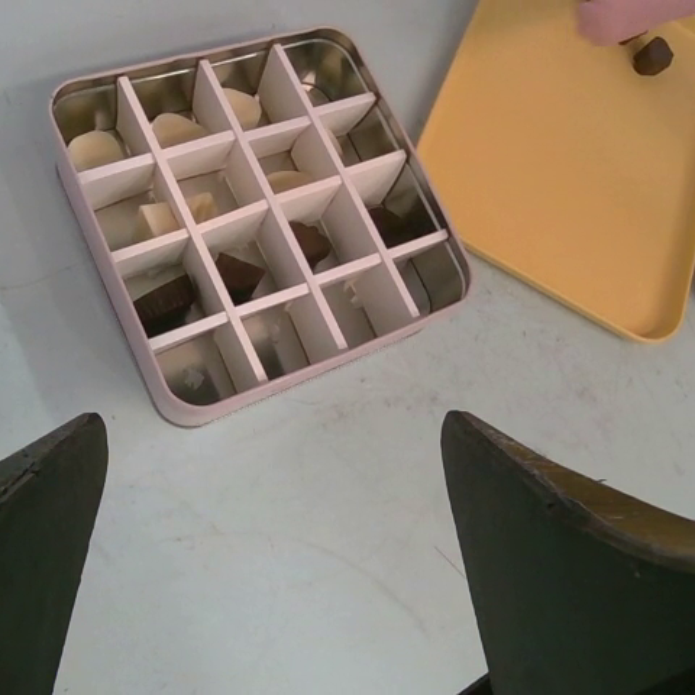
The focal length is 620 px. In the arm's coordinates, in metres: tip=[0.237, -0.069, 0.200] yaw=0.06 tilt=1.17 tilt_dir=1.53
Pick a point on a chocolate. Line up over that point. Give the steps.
Chocolate: pixel (164, 304)
Where the gripper would land: (193, 478)
Offset right in the picture: about -0.021 m
Offset up in the picture: about 0.089 m
Picture right, in the arm's axes = (cos(yaw), sin(yaw)) = (cos(0.06), sin(0.06)) = (0.998, 0.060)
Picture up, in the arm's axes = (-sin(yaw), cos(yaw)) = (-0.060, 0.998)
Move = offset right * picture right + offset up * picture up = -0.021 * (0.998, 0.060) + 0.089 * (-0.060, 0.998) = (-0.026, 0.088) m
Goal = tip + move = (0.237, -0.069) + (-0.026, 0.088) = (0.211, 0.019) m
Length of the move = sqrt((-0.026)^2 + 0.088^2) = 0.092 m
Lined up before moving (within 0.02 m)? 0.092 >= 0.02, so no
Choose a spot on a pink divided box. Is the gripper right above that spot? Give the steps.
Pink divided box: pixel (161, 173)
Where the gripper would land: (193, 478)
Offset right in the picture: about -0.027 m
Offset up in the picture: about 0.150 m
Picture right, in the arm's axes = (cos(yaw), sin(yaw)) = (cos(0.06), sin(0.06)) = (0.998, 0.060)
Picture up, in the arm's axes = (-sin(yaw), cos(yaw)) = (-0.060, 0.998)
Move = offset right * picture right + offset up * picture up = -0.027 * (0.998, 0.060) + 0.150 * (-0.060, 0.998) = (-0.036, 0.148) m
Goal = tip + move = (0.237, -0.069) + (-0.036, 0.148) = (0.201, 0.079) m
Length of the move = sqrt((-0.036)^2 + 0.148^2) = 0.152 m
Lined up (within 0.02 m)? 0.152 >= 0.02, so no
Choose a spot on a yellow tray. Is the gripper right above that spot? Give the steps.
Yellow tray: pixel (569, 145)
Where the gripper would land: (193, 478)
Offset right in the picture: about 0.268 m
Offset up in the picture: about 0.244 m
Picture right, in the arm's axes = (cos(yaw), sin(yaw)) = (cos(0.06), sin(0.06)) = (0.998, 0.060)
Picture up, in the arm's axes = (-sin(yaw), cos(yaw)) = (-0.060, 0.998)
Move = offset right * picture right + offset up * picture up = 0.268 * (0.998, 0.060) + 0.244 * (-0.060, 0.998) = (0.253, 0.260) m
Goal = tip + move = (0.237, -0.069) + (0.253, 0.260) = (0.490, 0.191) m
Length of the move = sqrt(0.253^2 + 0.260^2) = 0.363 m
Lined up (within 0.02 m)? 0.363 >= 0.02, so no
